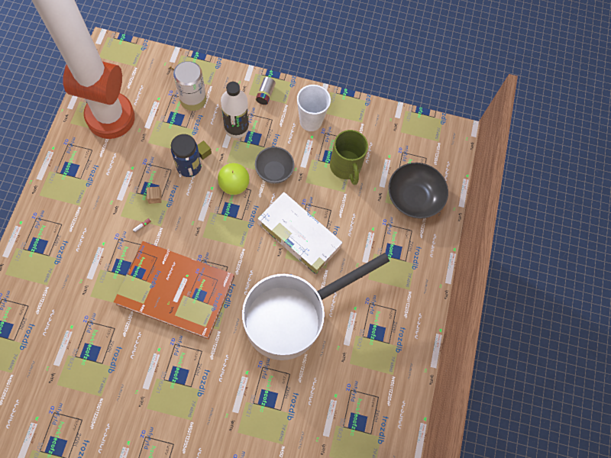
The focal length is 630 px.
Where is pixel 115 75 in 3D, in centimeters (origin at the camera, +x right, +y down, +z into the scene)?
(-41.5, -33.4, 137.6)

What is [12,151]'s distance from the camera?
225.2 cm

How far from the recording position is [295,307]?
55.37 inches

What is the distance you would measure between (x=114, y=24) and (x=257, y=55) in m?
0.571

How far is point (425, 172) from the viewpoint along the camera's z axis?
4.976 ft

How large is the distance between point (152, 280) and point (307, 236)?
1.171 feet

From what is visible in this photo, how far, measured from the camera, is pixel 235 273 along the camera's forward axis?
142.9 cm

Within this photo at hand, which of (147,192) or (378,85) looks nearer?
(147,192)

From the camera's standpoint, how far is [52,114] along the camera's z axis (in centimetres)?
231.1

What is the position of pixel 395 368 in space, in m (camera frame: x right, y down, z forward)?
(0.196, 0.305, 1.378)

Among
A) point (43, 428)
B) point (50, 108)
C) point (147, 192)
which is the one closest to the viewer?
point (43, 428)

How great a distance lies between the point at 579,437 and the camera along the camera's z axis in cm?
203.2

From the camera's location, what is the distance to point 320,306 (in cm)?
133.6

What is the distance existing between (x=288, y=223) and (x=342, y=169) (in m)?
0.183

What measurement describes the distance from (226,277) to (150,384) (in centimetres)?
27.6

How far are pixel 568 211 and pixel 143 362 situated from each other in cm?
165.3

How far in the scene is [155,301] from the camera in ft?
4.496

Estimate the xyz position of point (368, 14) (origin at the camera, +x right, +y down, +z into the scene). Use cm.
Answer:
(25.4, -86.4, 254.3)

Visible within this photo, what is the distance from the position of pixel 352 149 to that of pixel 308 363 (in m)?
0.524

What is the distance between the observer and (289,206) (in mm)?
1450

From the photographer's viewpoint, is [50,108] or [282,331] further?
[50,108]

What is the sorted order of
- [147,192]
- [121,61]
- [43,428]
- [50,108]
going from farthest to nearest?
[50,108]
[121,61]
[147,192]
[43,428]

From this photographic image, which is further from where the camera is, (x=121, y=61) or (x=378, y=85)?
(x=378, y=85)
